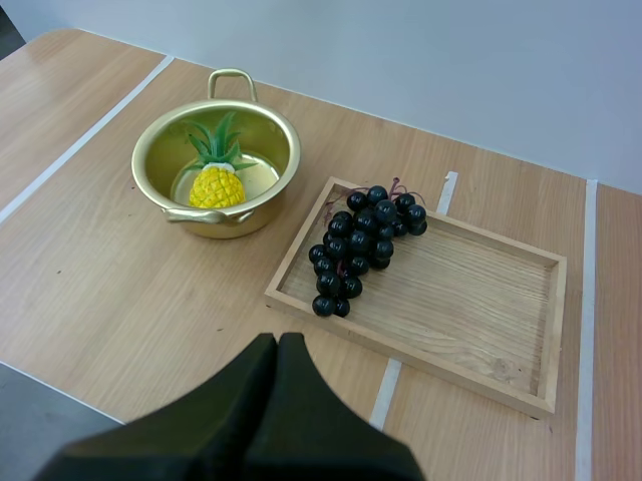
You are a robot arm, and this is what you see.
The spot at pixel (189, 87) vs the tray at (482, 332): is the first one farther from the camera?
yes
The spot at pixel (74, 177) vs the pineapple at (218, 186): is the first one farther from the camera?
yes
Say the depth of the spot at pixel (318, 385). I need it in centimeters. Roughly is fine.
approximately 8cm
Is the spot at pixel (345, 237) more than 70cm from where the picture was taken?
no
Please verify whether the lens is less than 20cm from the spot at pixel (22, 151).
no
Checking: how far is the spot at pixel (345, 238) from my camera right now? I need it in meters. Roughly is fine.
approximately 0.37m
